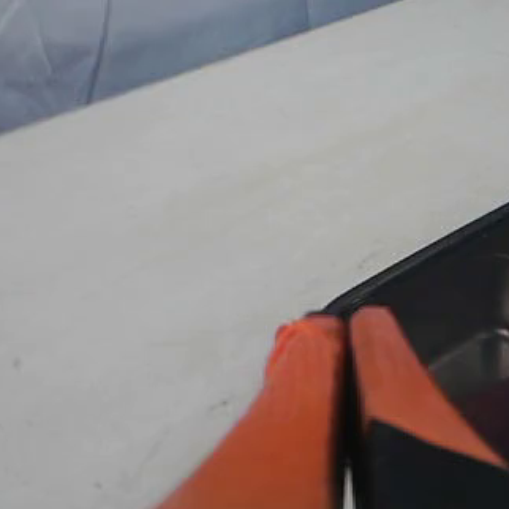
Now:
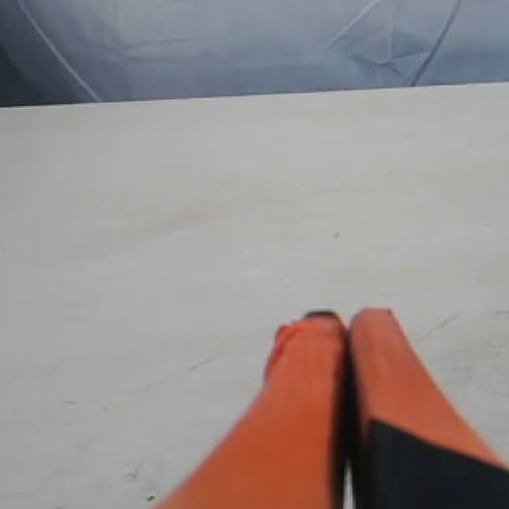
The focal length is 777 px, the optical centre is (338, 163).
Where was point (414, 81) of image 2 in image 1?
[90, 92]
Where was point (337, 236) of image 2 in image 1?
[16, 359]
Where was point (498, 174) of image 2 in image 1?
[193, 207]
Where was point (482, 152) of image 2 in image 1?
[173, 180]
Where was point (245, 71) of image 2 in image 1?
out of view
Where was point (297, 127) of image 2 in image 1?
out of view
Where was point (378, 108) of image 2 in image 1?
[47, 148]
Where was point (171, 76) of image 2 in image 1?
out of view
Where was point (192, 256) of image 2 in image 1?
out of view
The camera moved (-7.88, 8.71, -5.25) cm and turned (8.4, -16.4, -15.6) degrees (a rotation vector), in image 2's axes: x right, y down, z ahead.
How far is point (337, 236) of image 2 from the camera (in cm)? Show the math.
Same point in image 1: (16, 359)
Lens distortion: small
With the camera's turn undone = (16, 359) rotated by (-8.4, 16.4, 15.6) degrees = (192, 401)
Disparity in y = 401 − 236 = 165 px
Pixels from centre = 401 − 163 = 238 px
Depth = (focal length × move down − pixels from centre × move ahead) ÷ disparity = (777 × 8.71 − 238 × (-5.25)) ÷ 165 = (6767.67 − (-1249.5)) ÷ 165 = 8017.17 ÷ 165 = 48.6 cm
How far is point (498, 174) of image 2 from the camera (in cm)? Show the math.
Same point in image 1: (193, 207)
Lens distortion: small
With the camera's turn undone = (193, 207) rotated by (-8.4, 16.4, 15.6) degrees = (392, 310)
Disparity in y = 310 − 174 = 136 px
Pixels from centre = 310 − 163 = 147 px
Depth = (focal length × move down − pixels from centre × move ahead) ÷ disparity = (777 × 8.71 − 147 × (-5.25)) ÷ 136 = (6767.67 − (-771.75)) ÷ 136 = 7539.42 ÷ 136 = 55.4 cm
